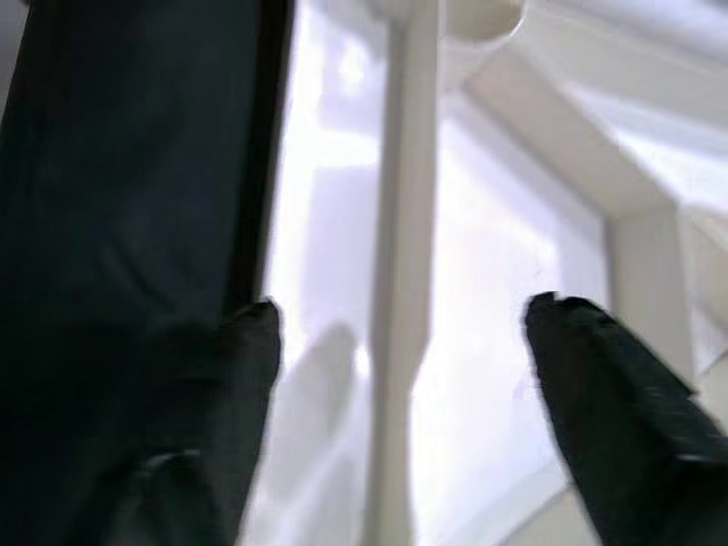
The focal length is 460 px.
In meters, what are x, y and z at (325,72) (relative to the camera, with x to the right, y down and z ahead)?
(-0.015, -0.073, 0.173)

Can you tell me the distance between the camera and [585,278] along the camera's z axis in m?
0.20

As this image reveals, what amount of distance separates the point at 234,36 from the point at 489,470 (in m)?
0.18

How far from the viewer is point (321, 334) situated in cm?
14.8

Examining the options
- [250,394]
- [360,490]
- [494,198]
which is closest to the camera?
[250,394]

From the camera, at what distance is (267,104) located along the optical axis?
0.17m

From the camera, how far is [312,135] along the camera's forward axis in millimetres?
165

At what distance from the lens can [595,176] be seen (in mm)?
212

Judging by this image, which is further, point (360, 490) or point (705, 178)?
point (705, 178)

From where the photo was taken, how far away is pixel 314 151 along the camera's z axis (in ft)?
0.54

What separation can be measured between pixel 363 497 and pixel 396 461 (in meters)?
0.01

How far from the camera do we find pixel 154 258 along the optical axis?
0.14m

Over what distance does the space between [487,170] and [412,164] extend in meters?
0.04

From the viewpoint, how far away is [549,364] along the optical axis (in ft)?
0.29

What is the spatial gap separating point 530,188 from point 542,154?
0.02 m

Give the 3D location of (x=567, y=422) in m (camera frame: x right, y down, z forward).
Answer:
(0.035, 0.027, 0.080)

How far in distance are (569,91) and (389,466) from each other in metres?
0.17

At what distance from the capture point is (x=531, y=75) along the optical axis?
0.20 m

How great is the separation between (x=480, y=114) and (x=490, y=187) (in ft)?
0.11

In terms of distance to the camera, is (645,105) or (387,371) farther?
(645,105)

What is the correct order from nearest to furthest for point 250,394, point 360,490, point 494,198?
1. point 250,394
2. point 360,490
3. point 494,198

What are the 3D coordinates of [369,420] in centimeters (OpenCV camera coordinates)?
(0.1, 4.9, 14.7)
